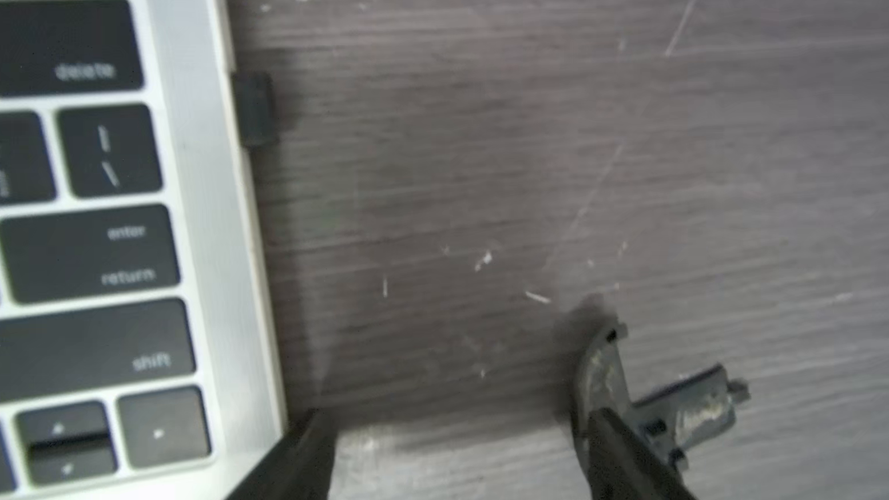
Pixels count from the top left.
**Would you say the laptop at column 110, row 396 is left or right of the gripper?**
My answer: left.

**Relative to the claw's center line in the wrist camera, how far up or down is the laptop at column 110, row 396, in centimetres?**
Estimate: 1.8 centimeters up.

